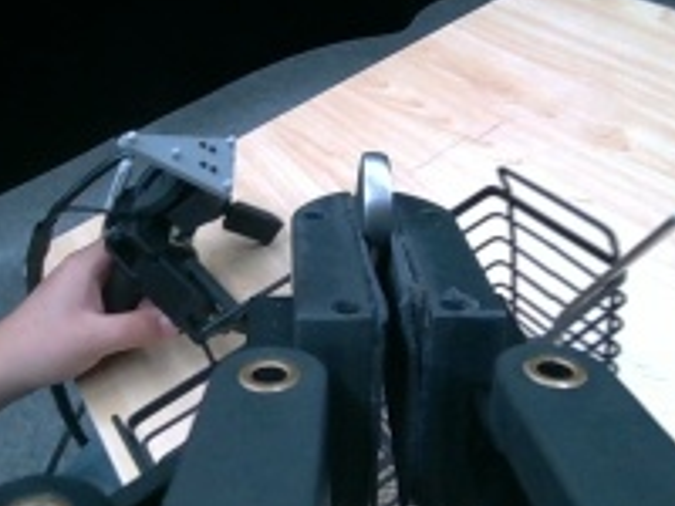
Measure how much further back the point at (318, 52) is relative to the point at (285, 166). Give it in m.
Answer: 1.11 meters
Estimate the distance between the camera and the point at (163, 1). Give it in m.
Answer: 1.41 meters
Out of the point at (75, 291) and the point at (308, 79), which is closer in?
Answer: the point at (75, 291)
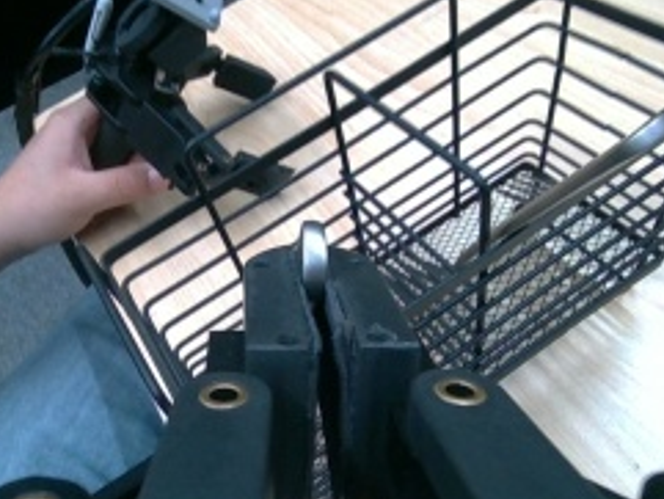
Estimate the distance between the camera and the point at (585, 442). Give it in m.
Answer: 0.26 meters
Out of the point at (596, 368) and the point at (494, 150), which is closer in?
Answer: the point at (596, 368)
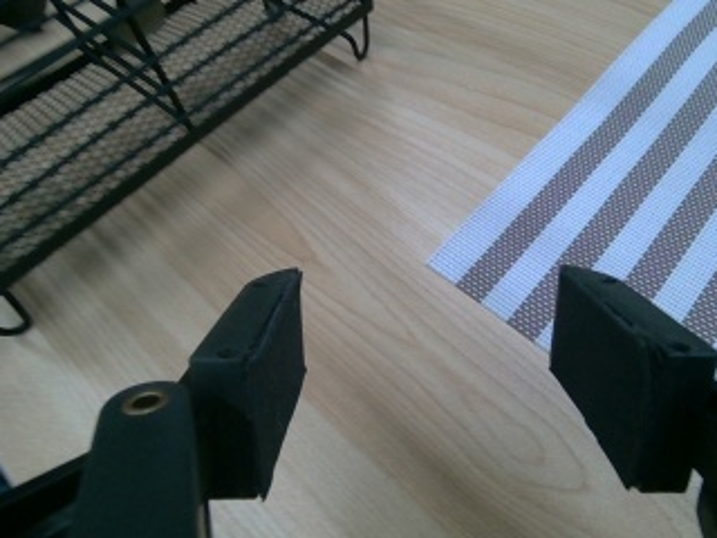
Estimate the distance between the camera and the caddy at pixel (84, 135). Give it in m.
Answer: 0.24 meters
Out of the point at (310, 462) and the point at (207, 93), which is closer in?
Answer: the point at (310, 462)
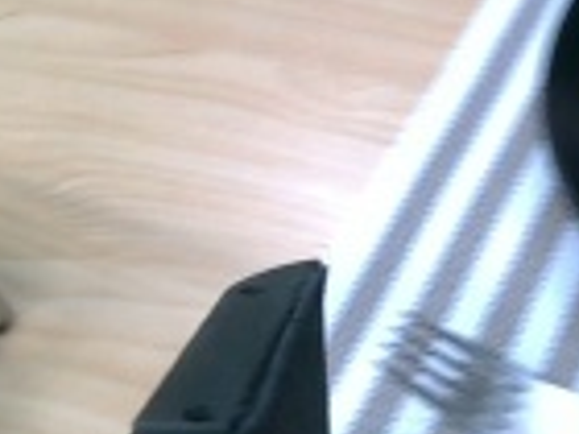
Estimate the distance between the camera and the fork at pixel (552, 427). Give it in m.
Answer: 0.23 meters
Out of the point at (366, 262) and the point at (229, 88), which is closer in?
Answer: the point at (366, 262)
